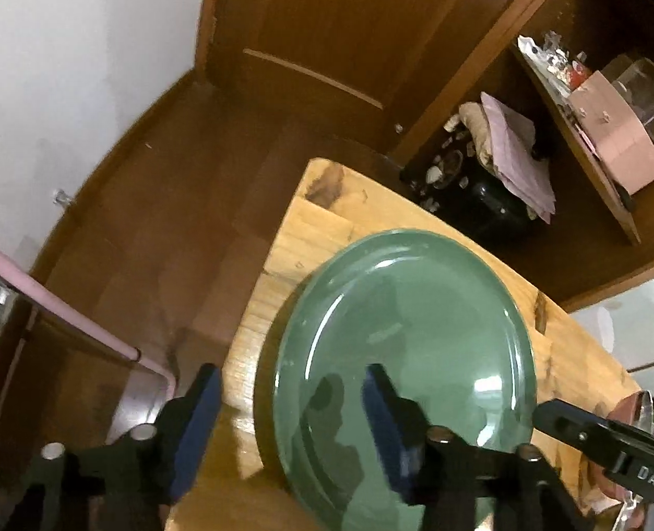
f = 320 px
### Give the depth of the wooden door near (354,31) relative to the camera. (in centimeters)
82.8 centimeters.

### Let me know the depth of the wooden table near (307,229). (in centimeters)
17.6 centimeters.

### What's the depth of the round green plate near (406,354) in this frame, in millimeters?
161 millimeters.

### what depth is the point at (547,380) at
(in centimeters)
21.3 centimeters.

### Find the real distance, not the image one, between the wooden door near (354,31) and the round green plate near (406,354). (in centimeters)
104.2 centimeters.

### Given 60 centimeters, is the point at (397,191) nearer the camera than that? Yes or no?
No.

